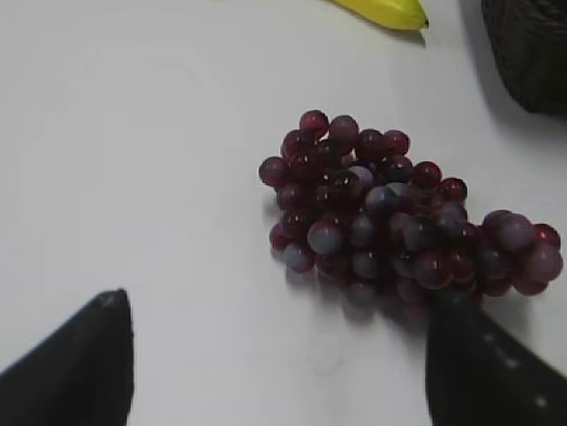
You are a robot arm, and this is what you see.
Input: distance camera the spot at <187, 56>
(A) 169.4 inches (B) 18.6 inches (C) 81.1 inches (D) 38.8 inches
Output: B
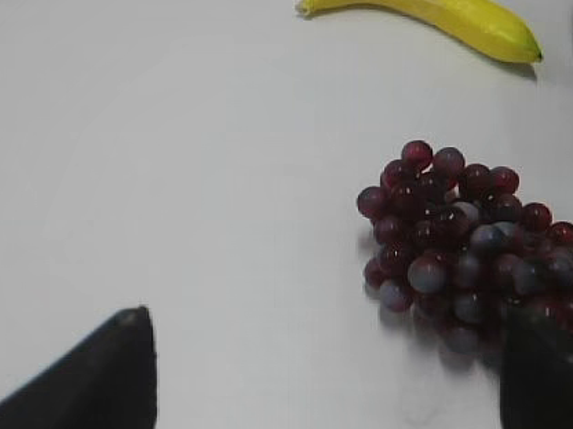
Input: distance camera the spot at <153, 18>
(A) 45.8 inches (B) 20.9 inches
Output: B
